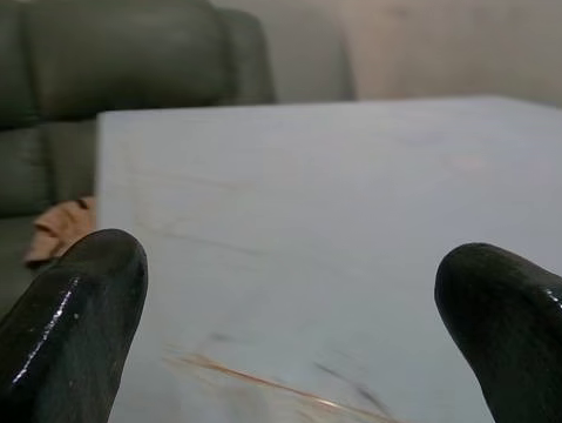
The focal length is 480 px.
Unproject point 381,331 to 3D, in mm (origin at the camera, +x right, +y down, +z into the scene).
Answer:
(53, 64, 255)

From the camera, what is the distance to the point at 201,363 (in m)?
0.228

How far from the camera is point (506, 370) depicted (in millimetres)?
80

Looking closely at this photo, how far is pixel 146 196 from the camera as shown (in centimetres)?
43.3

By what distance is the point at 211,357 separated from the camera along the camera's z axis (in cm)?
23.2

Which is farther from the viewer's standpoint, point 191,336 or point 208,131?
point 208,131

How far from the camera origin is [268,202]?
428 mm

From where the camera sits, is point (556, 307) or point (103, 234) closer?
point (556, 307)

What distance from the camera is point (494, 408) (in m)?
0.084

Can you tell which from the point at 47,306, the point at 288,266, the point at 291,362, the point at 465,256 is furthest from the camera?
the point at 288,266

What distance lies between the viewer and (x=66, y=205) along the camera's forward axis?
3.370 ft

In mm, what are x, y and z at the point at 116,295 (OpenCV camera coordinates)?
(-28, 14, 82)

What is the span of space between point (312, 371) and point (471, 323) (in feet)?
0.482

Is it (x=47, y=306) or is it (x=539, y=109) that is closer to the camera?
(x=47, y=306)

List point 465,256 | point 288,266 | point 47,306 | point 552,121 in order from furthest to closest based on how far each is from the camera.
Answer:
1. point 552,121
2. point 288,266
3. point 465,256
4. point 47,306

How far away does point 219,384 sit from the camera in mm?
216

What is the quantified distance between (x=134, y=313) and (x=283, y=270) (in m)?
0.225

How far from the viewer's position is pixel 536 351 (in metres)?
0.073

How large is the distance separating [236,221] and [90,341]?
12.50 inches

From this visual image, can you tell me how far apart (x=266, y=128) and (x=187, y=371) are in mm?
633

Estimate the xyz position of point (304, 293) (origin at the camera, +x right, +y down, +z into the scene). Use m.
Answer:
(0.014, 0.049, 0.291)

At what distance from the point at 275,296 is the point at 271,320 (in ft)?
0.079

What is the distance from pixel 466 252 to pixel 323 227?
0.283 metres
